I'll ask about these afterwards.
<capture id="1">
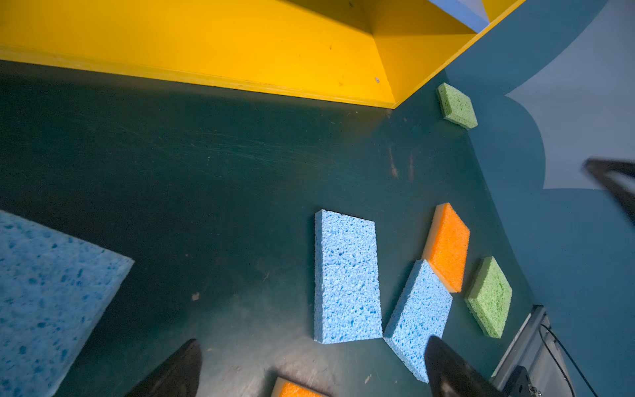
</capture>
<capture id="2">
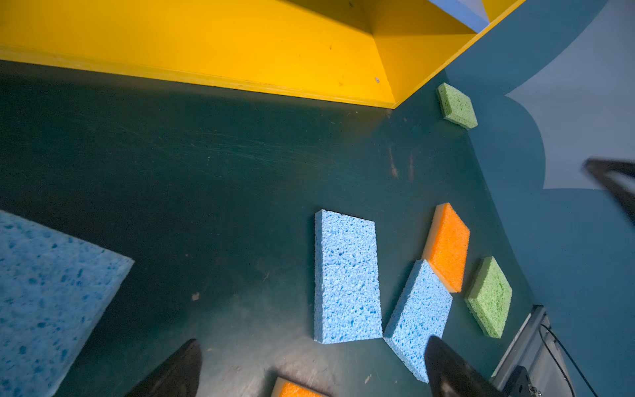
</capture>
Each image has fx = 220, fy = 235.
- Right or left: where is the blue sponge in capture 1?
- Left
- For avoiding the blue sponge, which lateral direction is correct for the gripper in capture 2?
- Right
